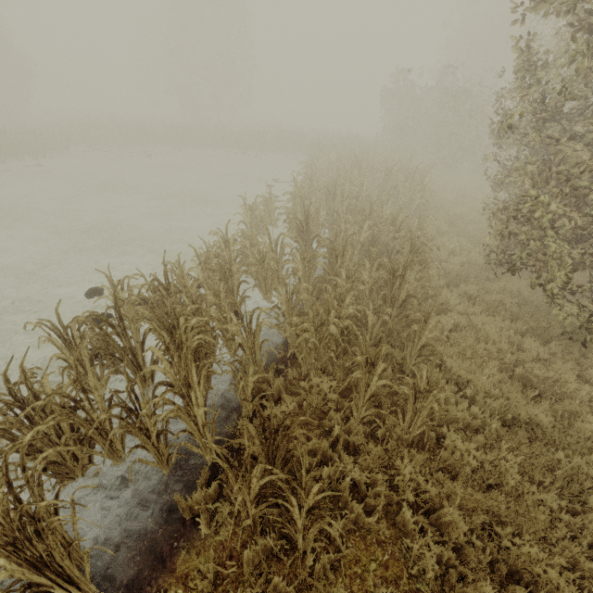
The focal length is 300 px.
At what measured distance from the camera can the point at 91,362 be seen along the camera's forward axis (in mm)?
4590

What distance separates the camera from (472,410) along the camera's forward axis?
4516 millimetres

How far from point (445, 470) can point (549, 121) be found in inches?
258

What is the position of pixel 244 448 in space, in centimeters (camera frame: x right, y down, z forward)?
(-74, 214, 416)

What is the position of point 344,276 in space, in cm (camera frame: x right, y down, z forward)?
(93, -39, 580)

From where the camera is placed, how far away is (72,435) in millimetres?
3361

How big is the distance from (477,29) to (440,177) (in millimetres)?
22654

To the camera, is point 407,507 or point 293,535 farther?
point 407,507

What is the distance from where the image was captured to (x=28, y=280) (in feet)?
28.0

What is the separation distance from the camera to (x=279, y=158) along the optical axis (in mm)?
24250

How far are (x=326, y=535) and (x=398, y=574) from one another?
0.80m

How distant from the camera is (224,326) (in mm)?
4488

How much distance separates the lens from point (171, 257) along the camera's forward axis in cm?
1002

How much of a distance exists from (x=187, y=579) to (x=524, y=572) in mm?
3477

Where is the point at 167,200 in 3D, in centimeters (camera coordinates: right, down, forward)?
(-652, -484, 1496)

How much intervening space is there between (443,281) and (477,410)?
11.6 feet

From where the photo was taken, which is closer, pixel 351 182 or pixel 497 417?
pixel 497 417

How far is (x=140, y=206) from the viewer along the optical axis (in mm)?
14148

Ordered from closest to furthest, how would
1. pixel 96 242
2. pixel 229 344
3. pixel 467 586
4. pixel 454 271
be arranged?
1. pixel 467 586
2. pixel 229 344
3. pixel 454 271
4. pixel 96 242

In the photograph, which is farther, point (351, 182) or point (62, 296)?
point (351, 182)

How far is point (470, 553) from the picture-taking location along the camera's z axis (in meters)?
3.00

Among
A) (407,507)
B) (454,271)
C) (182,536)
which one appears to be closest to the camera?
(182,536)

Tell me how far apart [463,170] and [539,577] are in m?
22.1
